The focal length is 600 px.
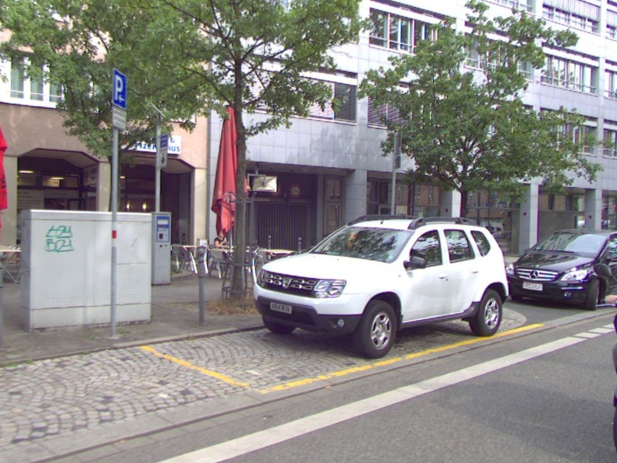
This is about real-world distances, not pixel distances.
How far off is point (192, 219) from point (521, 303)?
12.1 meters

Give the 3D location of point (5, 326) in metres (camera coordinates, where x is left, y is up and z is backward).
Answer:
(3.91, -1.20, -7.34)

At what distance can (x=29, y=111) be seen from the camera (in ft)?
57.4

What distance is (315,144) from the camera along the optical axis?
24172 millimetres

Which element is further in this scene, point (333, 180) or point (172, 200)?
point (333, 180)

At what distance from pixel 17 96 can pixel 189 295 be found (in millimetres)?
10356

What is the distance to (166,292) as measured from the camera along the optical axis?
38.6ft

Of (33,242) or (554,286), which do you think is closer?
(33,242)

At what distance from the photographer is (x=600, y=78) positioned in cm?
3699

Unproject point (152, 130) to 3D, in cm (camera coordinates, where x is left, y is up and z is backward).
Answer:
(377, 235, -1425)

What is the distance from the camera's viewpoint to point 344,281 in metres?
7.20

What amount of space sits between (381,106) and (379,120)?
2771mm

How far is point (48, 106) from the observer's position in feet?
58.6

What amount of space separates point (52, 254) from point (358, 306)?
12.7 ft

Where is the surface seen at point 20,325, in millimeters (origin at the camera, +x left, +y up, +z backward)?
(3802, -1198, -7520)

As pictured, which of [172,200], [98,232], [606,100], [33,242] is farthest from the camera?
[606,100]

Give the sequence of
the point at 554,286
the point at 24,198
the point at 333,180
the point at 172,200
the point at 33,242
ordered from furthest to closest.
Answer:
1. the point at 333,180
2. the point at 172,200
3. the point at 24,198
4. the point at 554,286
5. the point at 33,242

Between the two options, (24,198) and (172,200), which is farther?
(172,200)

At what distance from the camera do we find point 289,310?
7.45 m

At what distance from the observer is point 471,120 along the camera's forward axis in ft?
72.0

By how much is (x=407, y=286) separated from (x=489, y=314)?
2.13 metres

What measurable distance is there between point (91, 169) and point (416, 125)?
1142 centimetres

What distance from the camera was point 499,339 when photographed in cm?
901
